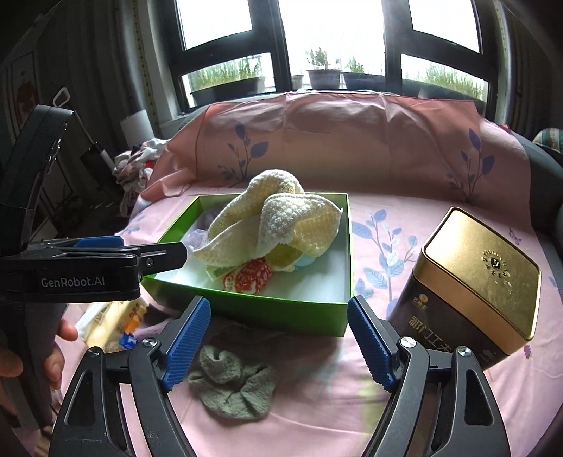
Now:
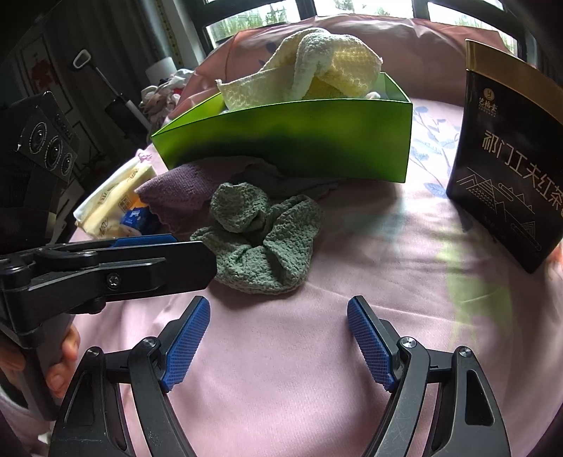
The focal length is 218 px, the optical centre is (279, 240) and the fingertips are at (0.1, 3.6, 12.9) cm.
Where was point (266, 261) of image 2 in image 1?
[243, 403]
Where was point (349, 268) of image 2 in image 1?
[295, 403]
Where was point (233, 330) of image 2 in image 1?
[228, 438]
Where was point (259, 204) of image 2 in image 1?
[235, 370]
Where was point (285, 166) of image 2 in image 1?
[252, 323]
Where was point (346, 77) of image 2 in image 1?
[305, 243]
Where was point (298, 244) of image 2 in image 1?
[263, 394]
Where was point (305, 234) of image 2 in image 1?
[267, 388]
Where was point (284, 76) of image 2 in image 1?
[250, 230]
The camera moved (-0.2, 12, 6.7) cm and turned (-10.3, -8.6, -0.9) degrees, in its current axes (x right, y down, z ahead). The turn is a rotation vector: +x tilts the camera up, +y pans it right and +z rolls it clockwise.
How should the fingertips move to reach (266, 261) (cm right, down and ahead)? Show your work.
Match in image 1: (243, 403)
Lens distortion: too large to triangulate
Estimated depth: about 13.9 cm
Right of the camera = (x - centre x) * depth / focal length = (266 - 279) * 13.9 / 218 = -0.8 cm
Down from the camera = (y - centre y) * depth / focal length = (261 - 240) * 13.9 / 218 = 1.3 cm
From the fingertips = (right, down, depth) - fingertips = (-0.8, 1.3, 13.9) - (0.1, 3.6, 12.9) = (-0.9, -2.3, 1.0) cm
Would the fingertips close on that exact spot? no
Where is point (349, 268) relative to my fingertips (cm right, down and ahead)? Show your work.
Match in image 1: (295, 403)
Lens distortion: too large to triangulate
Estimated depth: about 13.7 cm
Right of the camera: about 4.6 cm
Down from the camera: about 1.8 cm
From the fingertips = (right, down, depth) - fingertips = (4.6, 1.8, 13.7) - (0.1, 3.6, 12.9) = (4.5, -1.8, 0.8) cm
Would the fingertips close on that exact spot? maybe
